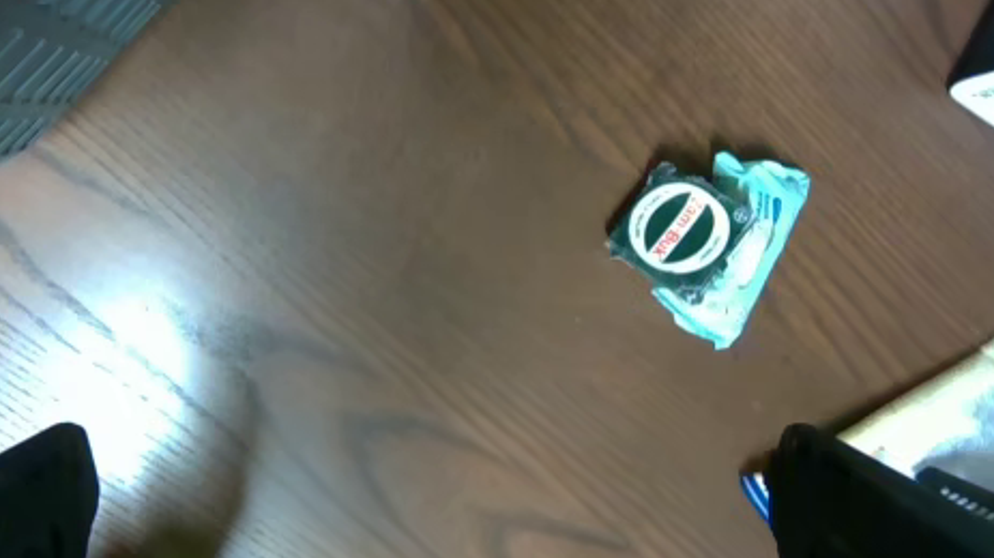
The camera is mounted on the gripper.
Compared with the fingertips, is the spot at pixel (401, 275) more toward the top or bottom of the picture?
The spot at pixel (401, 275) is nearer the top of the picture than the fingertips.
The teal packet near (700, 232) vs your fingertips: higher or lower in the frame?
In the frame, the teal packet near (700, 232) appears higher than the fingertips.
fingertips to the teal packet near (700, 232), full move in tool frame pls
Using the gripper's own axes, the move from the fingertips to the teal packet near (700, 232) is 0.162m right, 0.115m down and 0.295m forward.
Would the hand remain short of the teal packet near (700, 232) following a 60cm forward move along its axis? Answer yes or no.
No.
